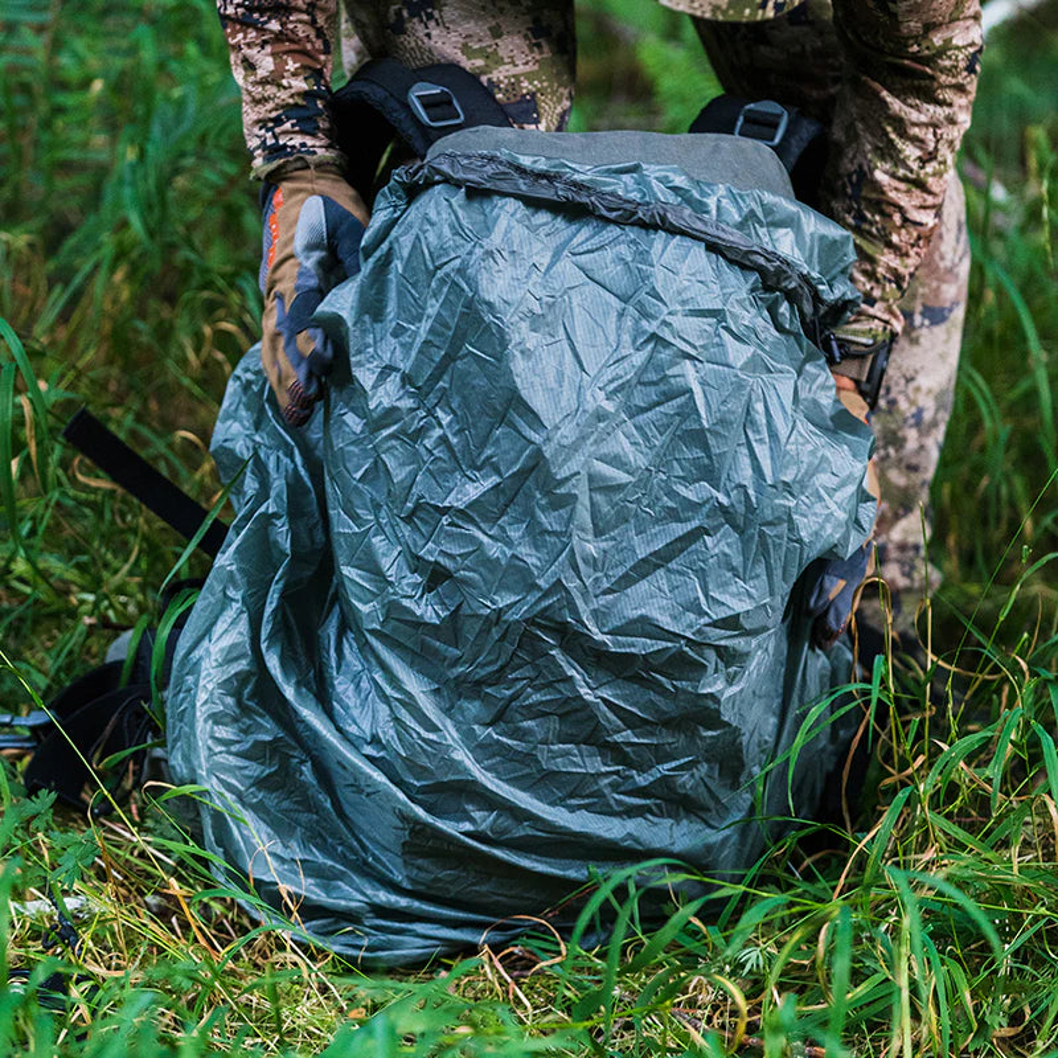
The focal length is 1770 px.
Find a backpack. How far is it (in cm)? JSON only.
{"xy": [530, 544], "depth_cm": 123.9}
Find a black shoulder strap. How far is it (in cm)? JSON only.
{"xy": [405, 114], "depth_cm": 138.6}
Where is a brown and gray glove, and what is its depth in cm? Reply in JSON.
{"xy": [303, 279], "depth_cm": 136.5}
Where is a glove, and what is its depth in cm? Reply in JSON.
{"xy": [851, 568], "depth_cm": 136.9}
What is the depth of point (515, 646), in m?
1.263
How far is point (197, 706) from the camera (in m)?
1.341
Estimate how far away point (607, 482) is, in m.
1.229
